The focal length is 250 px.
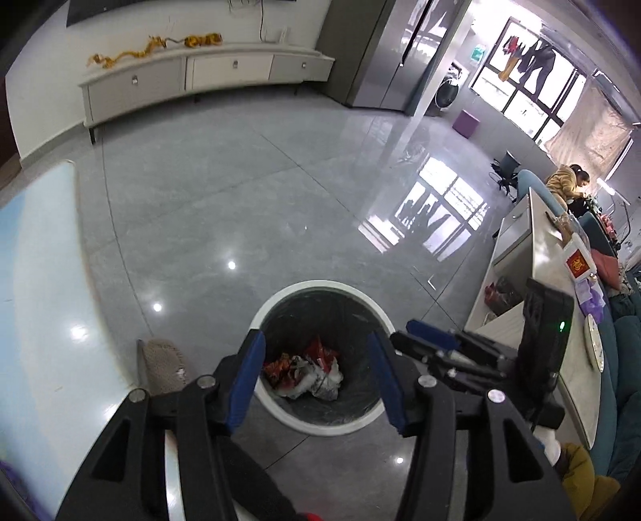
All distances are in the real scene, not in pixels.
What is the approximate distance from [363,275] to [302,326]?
0.386 m

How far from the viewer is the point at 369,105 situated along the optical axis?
1.768m

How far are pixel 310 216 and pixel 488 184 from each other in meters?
2.084

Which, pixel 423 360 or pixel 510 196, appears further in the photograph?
pixel 510 196

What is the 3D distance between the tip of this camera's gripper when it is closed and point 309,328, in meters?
0.376

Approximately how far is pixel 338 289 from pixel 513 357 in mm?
299

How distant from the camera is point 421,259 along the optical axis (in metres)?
0.946

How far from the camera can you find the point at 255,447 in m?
0.454

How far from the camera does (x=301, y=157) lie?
1094 millimetres

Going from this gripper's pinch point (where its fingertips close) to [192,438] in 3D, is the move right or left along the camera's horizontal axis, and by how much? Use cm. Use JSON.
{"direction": "left", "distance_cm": 3.5}

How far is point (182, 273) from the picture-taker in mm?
631

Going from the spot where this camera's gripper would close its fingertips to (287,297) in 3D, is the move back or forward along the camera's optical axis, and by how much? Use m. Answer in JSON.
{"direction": "forward", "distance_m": 0.263}

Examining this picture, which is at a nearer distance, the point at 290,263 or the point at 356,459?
the point at 356,459

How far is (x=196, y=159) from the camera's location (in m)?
0.906

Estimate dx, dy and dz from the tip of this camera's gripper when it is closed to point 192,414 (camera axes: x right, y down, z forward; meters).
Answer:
(-0.039, 0.010, -0.071)

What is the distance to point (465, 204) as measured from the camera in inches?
54.78

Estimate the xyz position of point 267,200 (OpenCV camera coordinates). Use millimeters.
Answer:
(-182, -257, 873)

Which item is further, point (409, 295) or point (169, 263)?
point (409, 295)

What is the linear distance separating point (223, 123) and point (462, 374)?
1458mm

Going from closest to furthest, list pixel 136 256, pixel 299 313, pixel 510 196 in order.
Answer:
pixel 299 313 < pixel 136 256 < pixel 510 196

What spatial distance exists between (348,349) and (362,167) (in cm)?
100.2

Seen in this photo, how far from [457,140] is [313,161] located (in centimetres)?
249.4

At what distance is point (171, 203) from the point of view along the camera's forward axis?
0.748m

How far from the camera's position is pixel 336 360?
51.3 centimetres

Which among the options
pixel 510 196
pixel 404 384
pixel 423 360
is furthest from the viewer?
pixel 510 196

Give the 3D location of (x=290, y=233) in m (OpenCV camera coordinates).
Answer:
(-0.087, -0.122, 0.816)

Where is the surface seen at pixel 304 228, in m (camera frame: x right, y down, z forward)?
(-0.043, -0.146, 0.848)
